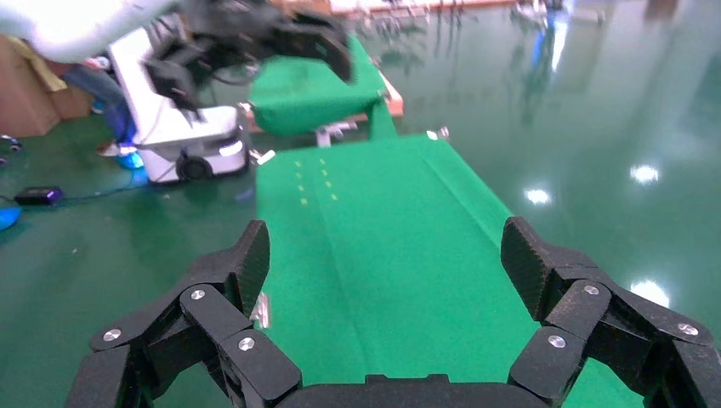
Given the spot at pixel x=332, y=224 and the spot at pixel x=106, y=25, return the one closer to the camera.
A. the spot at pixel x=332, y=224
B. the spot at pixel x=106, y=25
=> B
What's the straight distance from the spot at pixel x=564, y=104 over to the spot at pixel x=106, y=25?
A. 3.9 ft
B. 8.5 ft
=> B
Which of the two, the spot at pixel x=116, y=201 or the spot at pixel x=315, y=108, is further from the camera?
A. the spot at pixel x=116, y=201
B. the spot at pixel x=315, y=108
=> A
